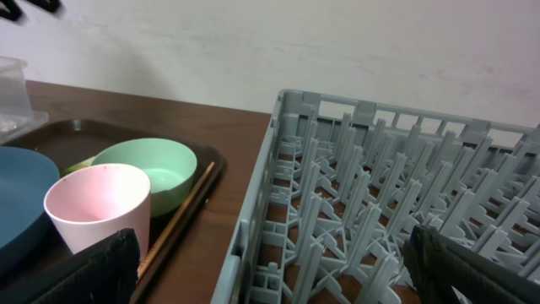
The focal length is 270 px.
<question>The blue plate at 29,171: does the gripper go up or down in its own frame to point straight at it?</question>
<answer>To aim directly at the blue plate at 29,171, the end effector must shift, in its own frame, down.</answer>
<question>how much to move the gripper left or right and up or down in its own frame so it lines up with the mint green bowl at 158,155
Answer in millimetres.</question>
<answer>Move the gripper 146 mm to the left and 85 mm down.</answer>
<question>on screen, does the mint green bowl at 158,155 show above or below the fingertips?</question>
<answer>The mint green bowl at 158,155 appears above the fingertips in the shot.</answer>
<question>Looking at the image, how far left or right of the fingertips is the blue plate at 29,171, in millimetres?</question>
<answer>My estimate is 288 mm to the left.</answer>
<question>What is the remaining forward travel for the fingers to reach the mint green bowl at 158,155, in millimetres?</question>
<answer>253 mm.</answer>
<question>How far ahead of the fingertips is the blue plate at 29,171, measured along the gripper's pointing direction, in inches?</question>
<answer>Approx. 8.3 in.</answer>
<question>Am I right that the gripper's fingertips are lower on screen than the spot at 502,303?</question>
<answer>No.</answer>
